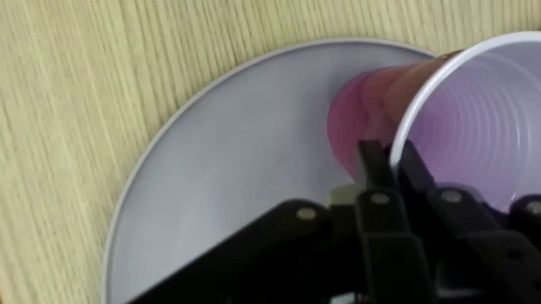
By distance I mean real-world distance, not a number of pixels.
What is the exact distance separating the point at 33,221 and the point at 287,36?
0.168 metres

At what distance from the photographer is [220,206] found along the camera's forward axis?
291mm

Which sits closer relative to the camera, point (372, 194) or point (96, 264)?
point (372, 194)

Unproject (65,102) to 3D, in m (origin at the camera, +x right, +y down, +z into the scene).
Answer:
(-0.107, -0.026, 0.278)

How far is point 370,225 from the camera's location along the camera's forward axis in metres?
0.117

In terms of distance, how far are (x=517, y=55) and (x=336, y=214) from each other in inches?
3.78

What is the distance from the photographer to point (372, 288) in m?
0.092

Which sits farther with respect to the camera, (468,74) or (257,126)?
(257,126)

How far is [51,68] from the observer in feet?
0.903

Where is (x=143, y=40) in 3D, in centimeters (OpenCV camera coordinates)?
(-6.7, -6.0, 28.0)

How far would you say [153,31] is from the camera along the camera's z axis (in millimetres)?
280

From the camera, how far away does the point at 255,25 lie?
0.286 meters

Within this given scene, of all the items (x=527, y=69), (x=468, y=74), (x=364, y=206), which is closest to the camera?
(x=364, y=206)

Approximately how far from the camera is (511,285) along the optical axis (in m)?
0.091

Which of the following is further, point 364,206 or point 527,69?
point 527,69

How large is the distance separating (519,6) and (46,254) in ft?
0.994

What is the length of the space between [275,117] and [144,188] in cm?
7.9

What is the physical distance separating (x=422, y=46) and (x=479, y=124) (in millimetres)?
82

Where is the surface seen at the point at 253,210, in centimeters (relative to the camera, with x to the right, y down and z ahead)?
(-0.9, 3.2, 29.4)

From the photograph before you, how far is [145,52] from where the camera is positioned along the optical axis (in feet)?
0.920

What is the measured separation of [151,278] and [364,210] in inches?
7.52

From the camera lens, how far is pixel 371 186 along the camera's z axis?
13.9cm

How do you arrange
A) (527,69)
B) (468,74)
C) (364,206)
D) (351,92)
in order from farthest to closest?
(351,92) > (468,74) > (527,69) > (364,206)
